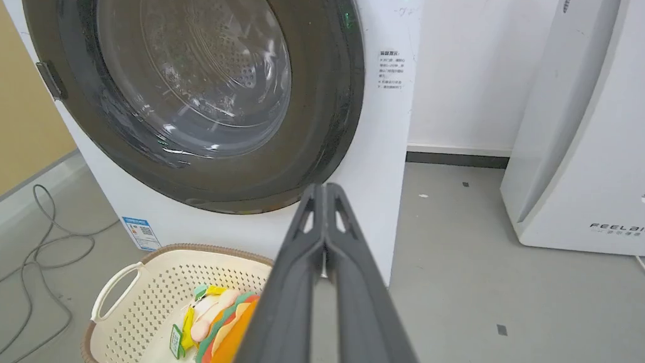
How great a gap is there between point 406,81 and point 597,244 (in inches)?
25.42

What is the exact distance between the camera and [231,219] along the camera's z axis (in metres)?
0.608

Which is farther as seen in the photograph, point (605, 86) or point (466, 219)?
point (466, 219)

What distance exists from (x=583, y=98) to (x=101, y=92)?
812 mm

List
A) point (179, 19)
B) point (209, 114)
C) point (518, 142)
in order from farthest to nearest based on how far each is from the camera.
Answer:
point (518, 142) > point (209, 114) > point (179, 19)

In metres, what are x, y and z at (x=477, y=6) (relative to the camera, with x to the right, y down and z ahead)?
(0.378, -0.429, 0.741)

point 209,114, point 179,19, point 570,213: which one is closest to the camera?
point 179,19

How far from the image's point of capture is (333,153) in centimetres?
41.8

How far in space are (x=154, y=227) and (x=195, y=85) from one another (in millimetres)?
365

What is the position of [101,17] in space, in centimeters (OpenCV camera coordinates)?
(-32.0, -23.8, 42.6)

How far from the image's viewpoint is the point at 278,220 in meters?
0.583

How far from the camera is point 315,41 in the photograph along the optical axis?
34.3 cm

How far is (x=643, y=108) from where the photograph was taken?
478 mm

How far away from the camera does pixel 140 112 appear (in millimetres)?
515

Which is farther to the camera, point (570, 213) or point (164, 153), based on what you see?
point (570, 213)

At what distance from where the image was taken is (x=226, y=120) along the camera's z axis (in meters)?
0.519

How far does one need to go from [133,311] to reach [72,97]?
0.380 meters

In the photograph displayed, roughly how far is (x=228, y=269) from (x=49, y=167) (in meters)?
0.917

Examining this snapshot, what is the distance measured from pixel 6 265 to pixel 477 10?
139.2 centimetres

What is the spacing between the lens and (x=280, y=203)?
495 mm

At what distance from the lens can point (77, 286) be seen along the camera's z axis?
721 mm

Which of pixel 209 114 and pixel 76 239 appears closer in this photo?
pixel 209 114

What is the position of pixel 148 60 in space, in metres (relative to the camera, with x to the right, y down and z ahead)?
(-0.277, -0.192, 0.476)
